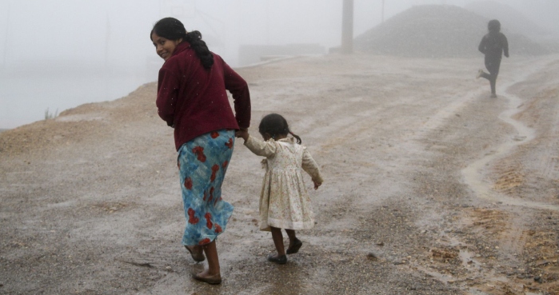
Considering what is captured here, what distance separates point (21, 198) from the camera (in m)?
5.87

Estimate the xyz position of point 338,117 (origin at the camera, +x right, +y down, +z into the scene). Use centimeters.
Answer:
(108, -55, 1063)

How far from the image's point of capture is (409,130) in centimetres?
952

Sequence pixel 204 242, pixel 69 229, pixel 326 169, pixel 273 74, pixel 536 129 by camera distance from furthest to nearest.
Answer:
pixel 273 74, pixel 536 129, pixel 326 169, pixel 69 229, pixel 204 242

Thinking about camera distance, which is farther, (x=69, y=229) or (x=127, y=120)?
(x=127, y=120)

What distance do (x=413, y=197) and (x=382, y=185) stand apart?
577 millimetres

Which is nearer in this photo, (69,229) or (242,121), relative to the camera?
(242,121)

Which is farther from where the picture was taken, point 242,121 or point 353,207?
point 353,207

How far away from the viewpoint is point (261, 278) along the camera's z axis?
12.8ft

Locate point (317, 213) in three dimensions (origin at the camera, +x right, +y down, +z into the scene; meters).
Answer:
(0.35, 0.62, 5.45)

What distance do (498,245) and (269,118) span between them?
204 centimetres

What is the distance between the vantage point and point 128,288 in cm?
369

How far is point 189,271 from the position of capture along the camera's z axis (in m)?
3.99

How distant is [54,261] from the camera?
4.10 metres

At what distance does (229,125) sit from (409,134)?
19.9ft

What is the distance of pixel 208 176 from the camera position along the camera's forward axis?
3584 mm

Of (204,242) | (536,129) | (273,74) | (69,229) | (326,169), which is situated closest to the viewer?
(204,242)

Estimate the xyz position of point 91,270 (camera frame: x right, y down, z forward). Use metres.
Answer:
(-1.27, 0.83, 3.95)

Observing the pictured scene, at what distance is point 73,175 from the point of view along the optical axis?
6.91 m

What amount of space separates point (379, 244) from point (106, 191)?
10.3 feet

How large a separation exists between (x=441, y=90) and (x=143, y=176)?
973 cm

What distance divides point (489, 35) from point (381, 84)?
9.34 feet

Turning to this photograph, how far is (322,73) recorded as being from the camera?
17.2 meters
